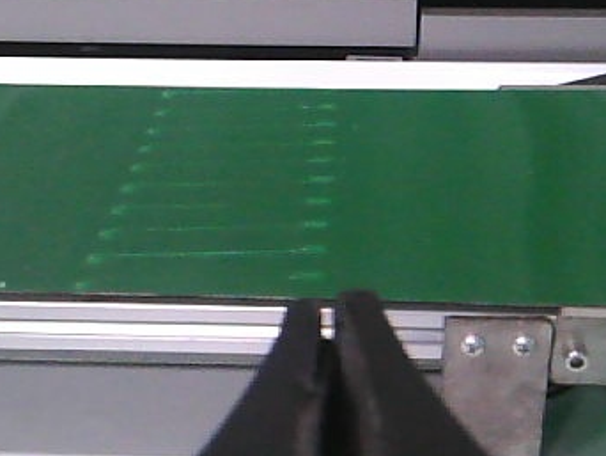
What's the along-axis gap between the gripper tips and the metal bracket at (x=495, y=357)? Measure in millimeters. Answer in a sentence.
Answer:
The gripper's remaining advance to be level with the metal bracket at (x=495, y=357) is 137 millimeters.
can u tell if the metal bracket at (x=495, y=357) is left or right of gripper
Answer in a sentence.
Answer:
The metal bracket at (x=495, y=357) is positioned to the gripper's right.
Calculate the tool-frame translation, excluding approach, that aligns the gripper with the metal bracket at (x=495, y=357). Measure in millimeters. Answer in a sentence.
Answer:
The in-plane displacement from the gripper axis to the metal bracket at (x=495, y=357) amounts to 50 millimeters right and 96 millimeters down.
